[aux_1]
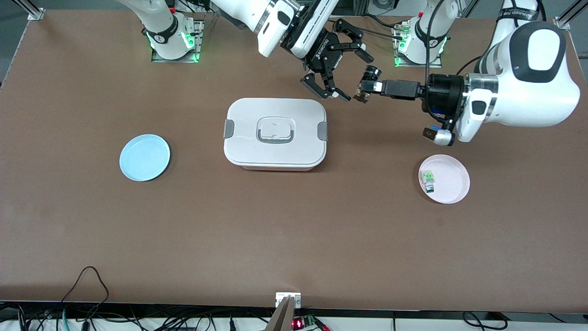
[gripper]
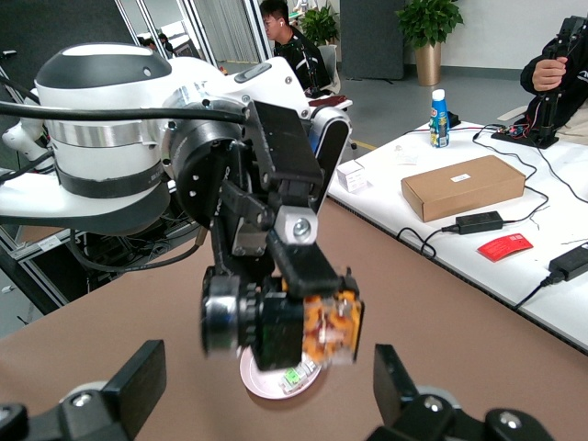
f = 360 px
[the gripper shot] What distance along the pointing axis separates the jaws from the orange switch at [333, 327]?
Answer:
2.9 cm.
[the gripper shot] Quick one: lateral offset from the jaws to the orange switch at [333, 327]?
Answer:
Right: 3.1 cm.
